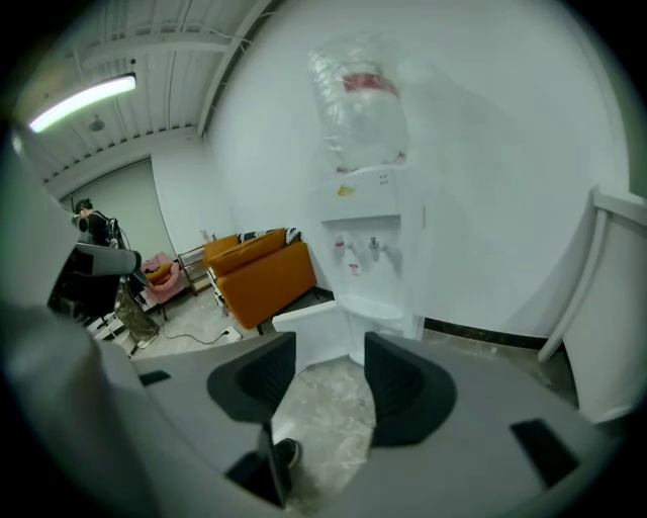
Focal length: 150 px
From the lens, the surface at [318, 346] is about 70 centimetres away.
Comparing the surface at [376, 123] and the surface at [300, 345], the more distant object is the surface at [300, 345].
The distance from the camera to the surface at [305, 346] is 68 centimetres.
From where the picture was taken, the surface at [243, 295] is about 86 centimetres away.
